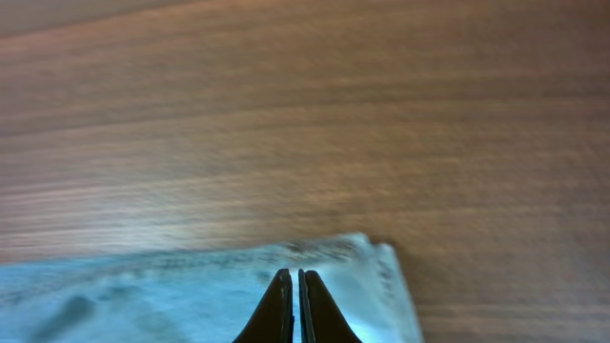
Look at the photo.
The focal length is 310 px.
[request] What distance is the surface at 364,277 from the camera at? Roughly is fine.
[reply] around 14 cm
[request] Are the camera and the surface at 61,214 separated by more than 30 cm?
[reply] no
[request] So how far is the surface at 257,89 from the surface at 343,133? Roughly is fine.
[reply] around 6 cm
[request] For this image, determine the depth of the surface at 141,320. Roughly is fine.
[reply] around 16 cm
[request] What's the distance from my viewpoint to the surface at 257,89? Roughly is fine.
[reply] around 19 cm
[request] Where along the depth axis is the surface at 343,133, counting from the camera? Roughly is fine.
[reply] around 17 cm
